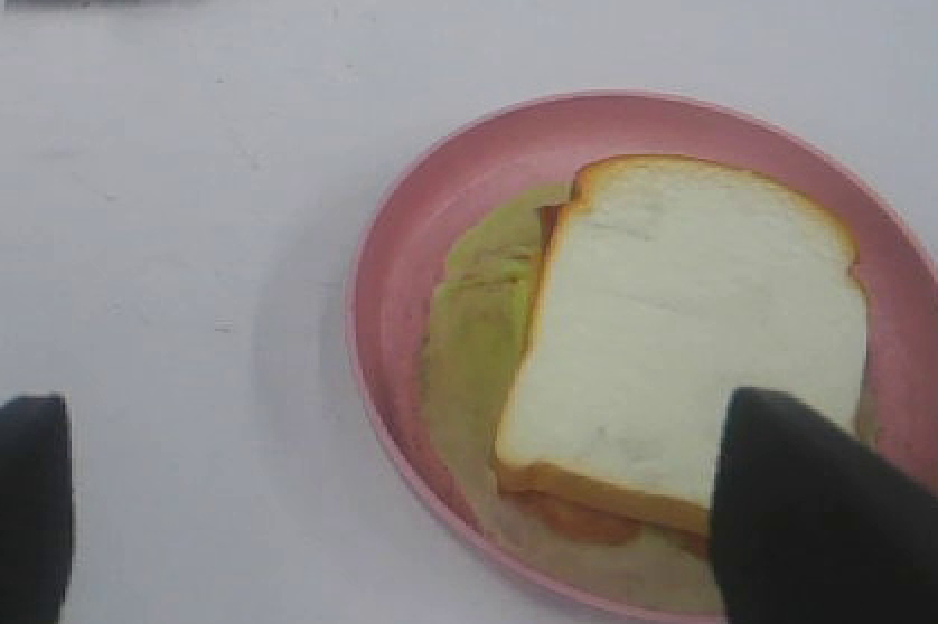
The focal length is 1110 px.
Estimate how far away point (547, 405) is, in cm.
34.2
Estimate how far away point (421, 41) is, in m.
0.515
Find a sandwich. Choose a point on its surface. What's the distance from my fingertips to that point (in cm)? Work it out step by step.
Where the fingertips would meet: pixel (394, 472), depth ≈ 12.0 cm
Sandwich: pixel (688, 327), depth ≈ 35.8 cm
Forward = object depth - fingertip depth = 35.8 - 12.0 = 23.8 cm
Right of the fingertips ≈ 9.4 cm
Down from the fingertips ≈ 1.5 cm
Straight-line distance = sqrt(forward^2 + right^2 + down^2) = sqrt(23.8^2 + 9.4^2 + 1.5^2) = 25.6 cm
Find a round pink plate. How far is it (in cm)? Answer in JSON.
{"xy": [399, 251], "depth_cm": 41.8}
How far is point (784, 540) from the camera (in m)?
0.103
